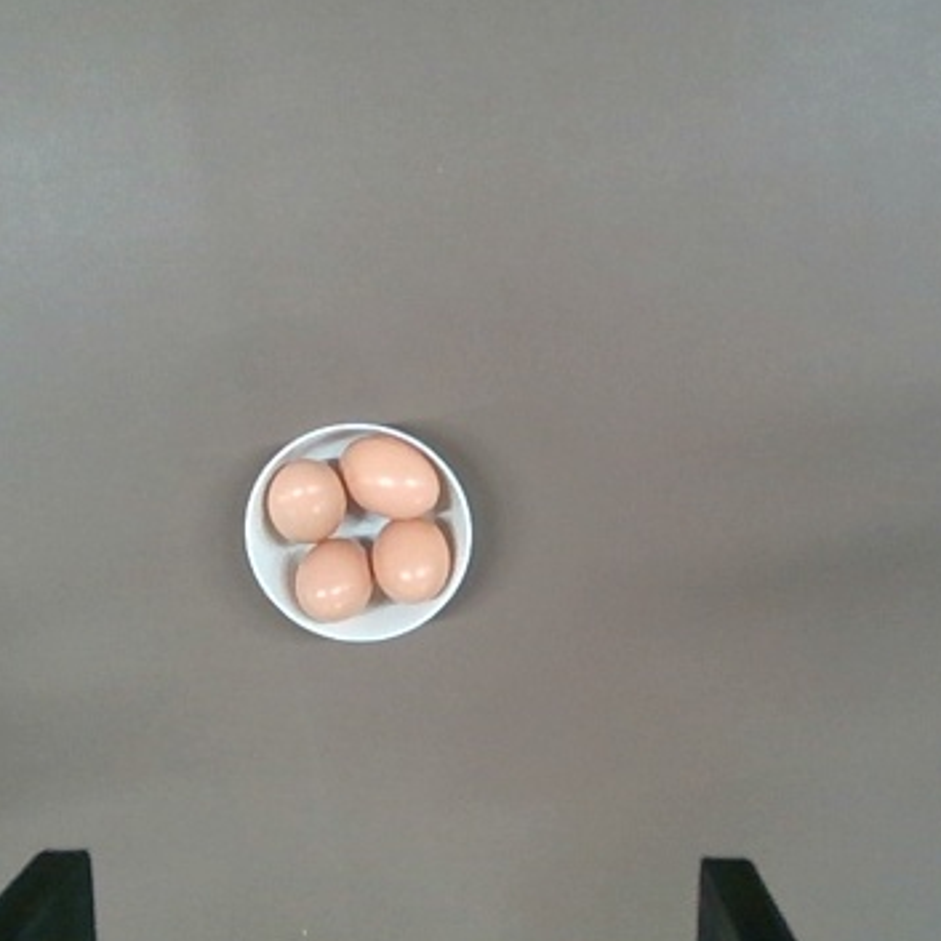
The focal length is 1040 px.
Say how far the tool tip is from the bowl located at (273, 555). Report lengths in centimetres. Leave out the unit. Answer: 40.5
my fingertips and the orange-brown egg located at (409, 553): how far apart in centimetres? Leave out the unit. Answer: 38.1
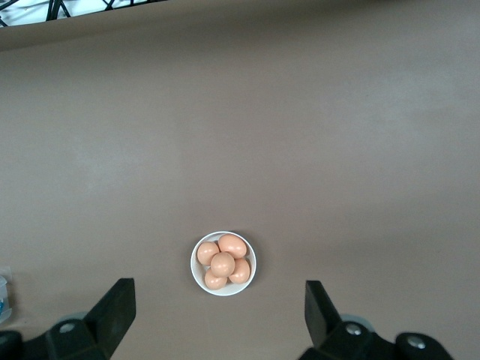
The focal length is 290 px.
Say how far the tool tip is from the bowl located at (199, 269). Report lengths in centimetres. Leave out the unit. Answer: 39.3
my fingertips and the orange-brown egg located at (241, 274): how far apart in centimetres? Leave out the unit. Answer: 37.1
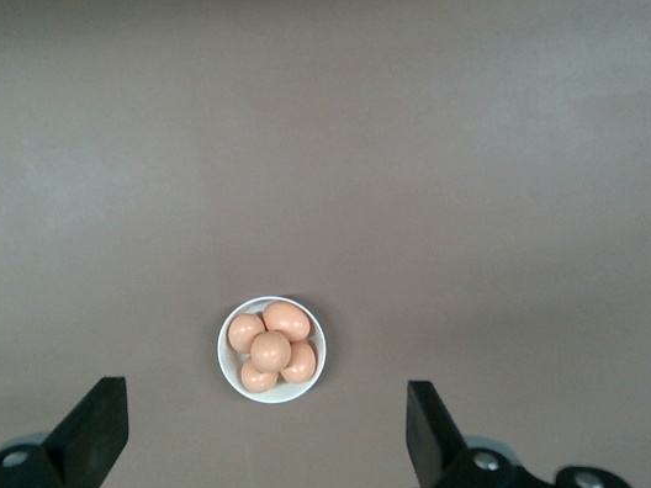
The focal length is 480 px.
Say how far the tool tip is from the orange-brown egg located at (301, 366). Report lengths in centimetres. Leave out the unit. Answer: 36.7
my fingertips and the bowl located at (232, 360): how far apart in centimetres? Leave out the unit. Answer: 39.0
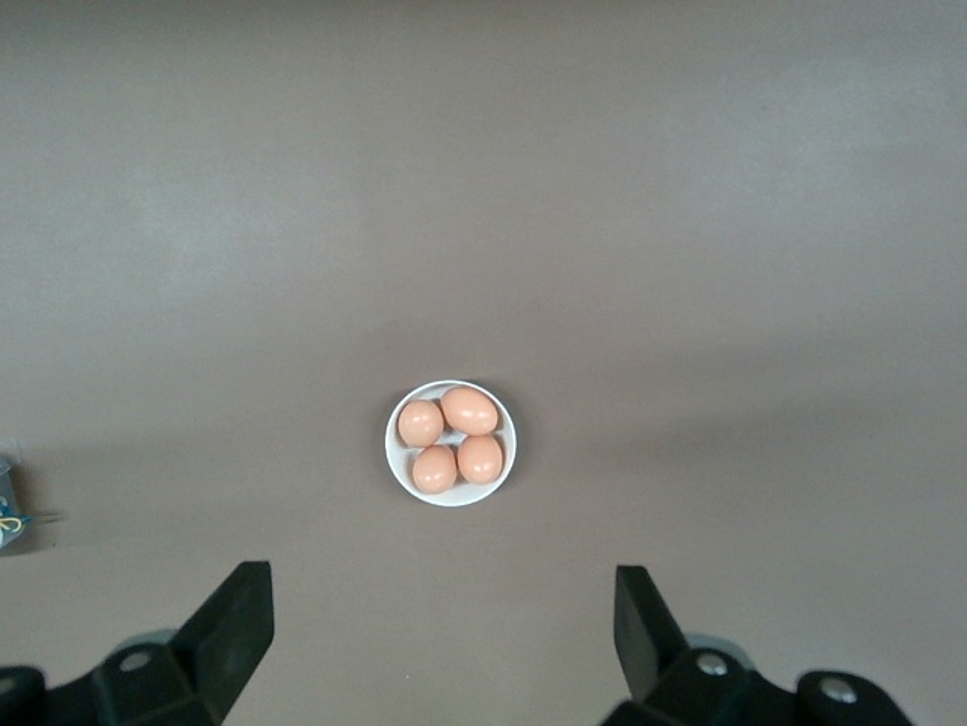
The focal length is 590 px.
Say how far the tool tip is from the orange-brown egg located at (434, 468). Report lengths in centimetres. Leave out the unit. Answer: 36.5
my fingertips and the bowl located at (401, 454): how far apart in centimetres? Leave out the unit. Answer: 38.8
